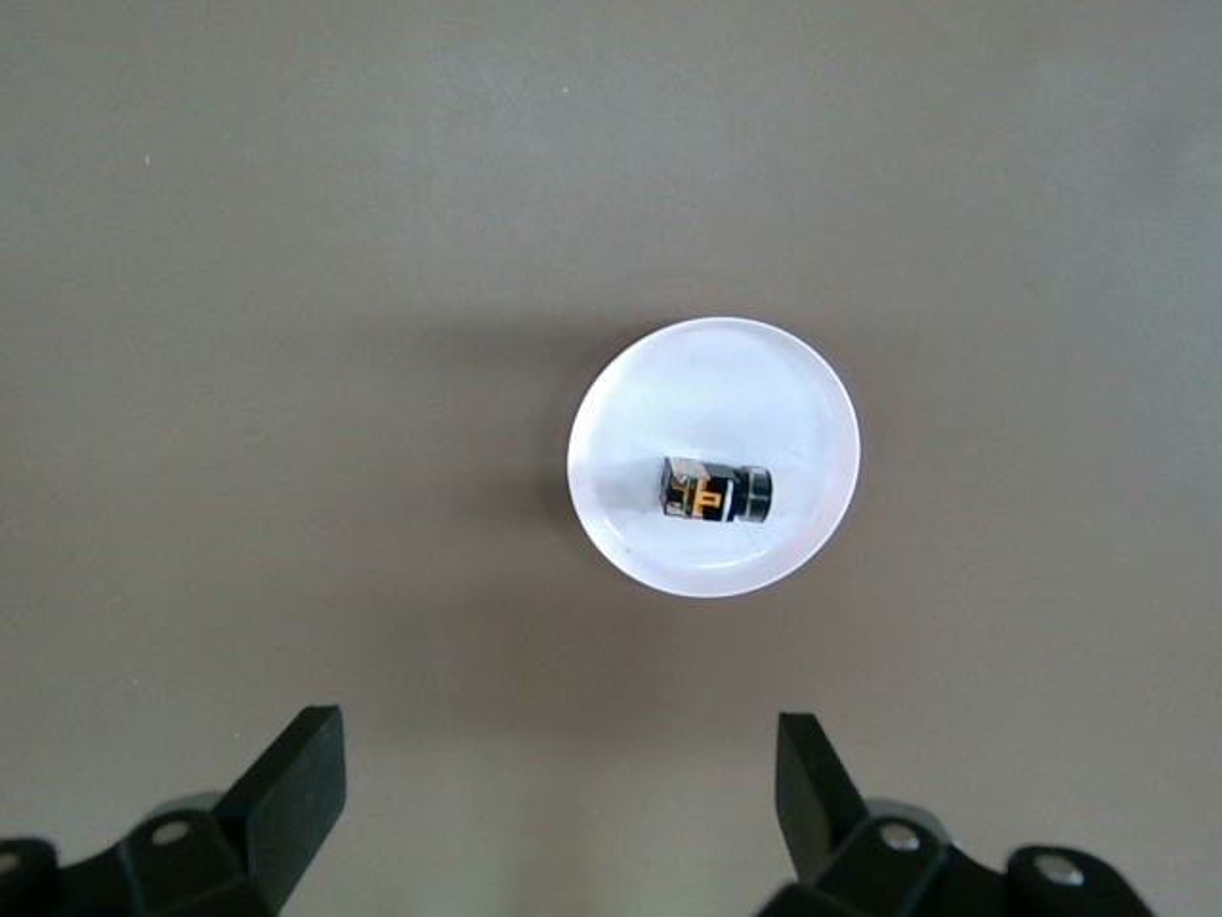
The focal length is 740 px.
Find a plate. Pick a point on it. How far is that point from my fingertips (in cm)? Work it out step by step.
Where the fingertips would meet: pixel (567, 731), depth ≈ 16.4 cm
Plate: pixel (711, 390), depth ≈ 46.9 cm
Ahead = object depth - fingertip depth = 46.9 - 16.4 = 30.5 cm
Right of the fingertips ≈ 7.1 cm
Down from the fingertips ≈ -10.5 cm
Total distance = √(ahead² + right² + down²) = √(30.5² + 7.1² + (-10.5)²) = 33.0 cm
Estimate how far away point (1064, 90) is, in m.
0.425
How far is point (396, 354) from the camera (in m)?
0.457
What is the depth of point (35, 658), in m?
0.512
